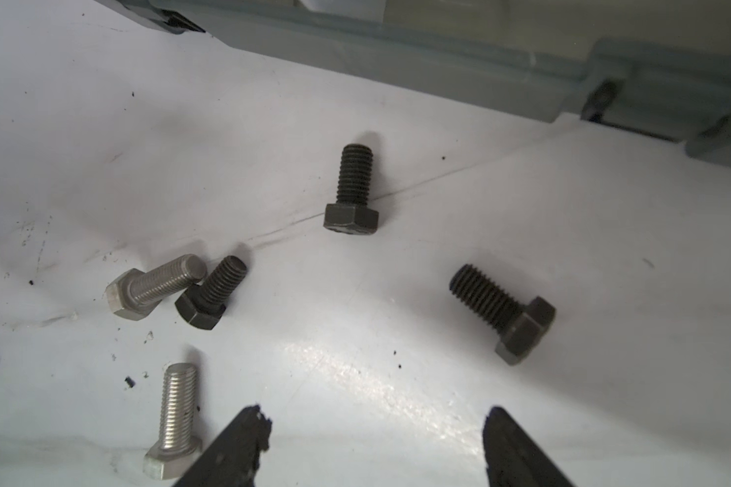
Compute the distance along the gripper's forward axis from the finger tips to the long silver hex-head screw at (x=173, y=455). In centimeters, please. 4.4 cm.
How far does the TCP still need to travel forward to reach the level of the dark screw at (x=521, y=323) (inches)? 0.8 in.
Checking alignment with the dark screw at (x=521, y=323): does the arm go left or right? Right.
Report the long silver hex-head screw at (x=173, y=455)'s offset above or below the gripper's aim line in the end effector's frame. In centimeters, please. Down 8.4 cm.
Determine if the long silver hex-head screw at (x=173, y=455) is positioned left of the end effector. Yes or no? Yes.
